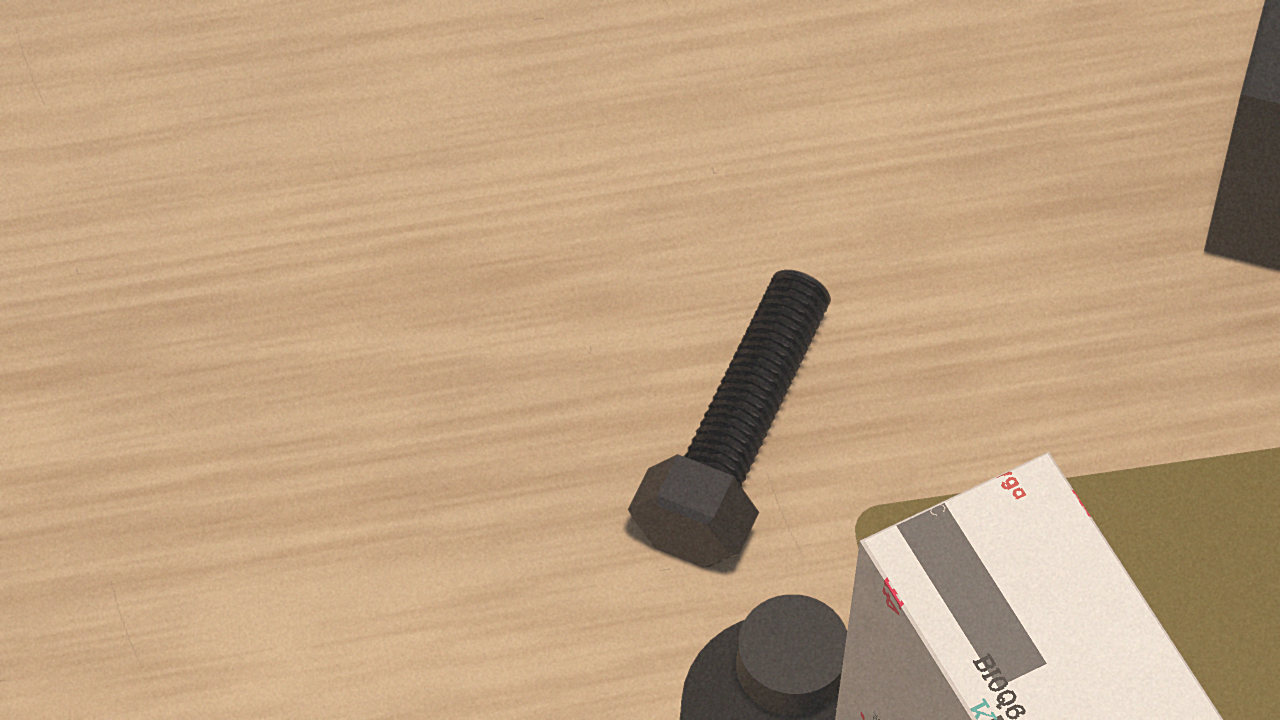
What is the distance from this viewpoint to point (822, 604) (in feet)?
4.710

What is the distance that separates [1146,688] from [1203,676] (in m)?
0.308

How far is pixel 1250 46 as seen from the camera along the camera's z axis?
5.510 ft

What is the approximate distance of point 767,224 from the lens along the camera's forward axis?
1.642m

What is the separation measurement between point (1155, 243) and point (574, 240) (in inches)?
7.06

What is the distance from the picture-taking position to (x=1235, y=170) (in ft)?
5.236

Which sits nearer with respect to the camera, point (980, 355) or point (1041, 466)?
point (1041, 466)

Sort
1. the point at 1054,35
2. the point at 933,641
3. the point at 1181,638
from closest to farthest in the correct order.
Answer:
the point at 933,641
the point at 1181,638
the point at 1054,35

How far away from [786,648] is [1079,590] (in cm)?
16.7

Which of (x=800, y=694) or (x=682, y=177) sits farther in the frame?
(x=682, y=177)

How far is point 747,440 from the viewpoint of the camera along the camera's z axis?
5.183 ft

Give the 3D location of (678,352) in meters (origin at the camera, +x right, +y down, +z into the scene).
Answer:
(0.012, -0.002, 1.619)

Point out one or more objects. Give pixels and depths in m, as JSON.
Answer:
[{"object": "bolt", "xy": [732, 430], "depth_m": 1.578}]

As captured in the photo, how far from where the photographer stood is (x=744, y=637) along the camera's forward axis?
1.430 m

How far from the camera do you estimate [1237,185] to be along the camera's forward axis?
160.3 cm

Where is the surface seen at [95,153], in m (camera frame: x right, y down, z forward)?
(-0.169, -0.064, 1.648)

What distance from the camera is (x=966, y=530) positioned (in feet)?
4.214

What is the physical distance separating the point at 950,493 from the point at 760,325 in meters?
0.076
